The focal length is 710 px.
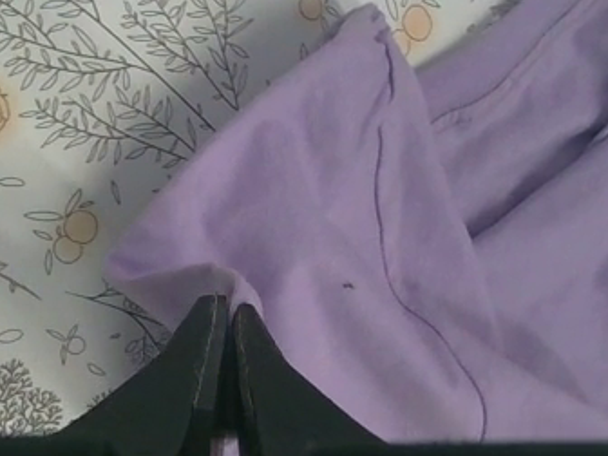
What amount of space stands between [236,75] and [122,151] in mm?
42

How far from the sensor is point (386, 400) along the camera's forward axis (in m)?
0.237

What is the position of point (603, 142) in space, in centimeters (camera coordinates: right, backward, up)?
(11.5, -28.6, 3.3)

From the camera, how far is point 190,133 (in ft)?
0.691

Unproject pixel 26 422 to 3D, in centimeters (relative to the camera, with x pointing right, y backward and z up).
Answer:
(-8.3, -20.5, -5.8)

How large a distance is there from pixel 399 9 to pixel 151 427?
0.191 metres

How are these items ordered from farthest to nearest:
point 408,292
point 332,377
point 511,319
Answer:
point 511,319
point 408,292
point 332,377

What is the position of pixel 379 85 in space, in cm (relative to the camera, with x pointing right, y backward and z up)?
(2.3, -22.7, 4.5)

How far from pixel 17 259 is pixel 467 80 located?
0.162m

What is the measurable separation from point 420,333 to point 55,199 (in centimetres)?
12.8

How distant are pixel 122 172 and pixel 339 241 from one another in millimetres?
71

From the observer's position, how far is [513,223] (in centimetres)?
27.1

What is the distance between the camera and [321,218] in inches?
8.67

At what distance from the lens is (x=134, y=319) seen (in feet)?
0.708

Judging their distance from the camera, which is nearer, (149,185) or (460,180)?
(149,185)

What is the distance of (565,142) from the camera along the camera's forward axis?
0.926ft

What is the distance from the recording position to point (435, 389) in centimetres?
23.9

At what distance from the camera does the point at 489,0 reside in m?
0.258

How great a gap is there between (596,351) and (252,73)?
0.640ft

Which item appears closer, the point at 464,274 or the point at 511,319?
the point at 464,274

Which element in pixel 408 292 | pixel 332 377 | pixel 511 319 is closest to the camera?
pixel 332 377

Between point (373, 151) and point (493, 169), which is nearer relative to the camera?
point (373, 151)

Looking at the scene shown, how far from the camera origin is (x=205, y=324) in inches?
4.86
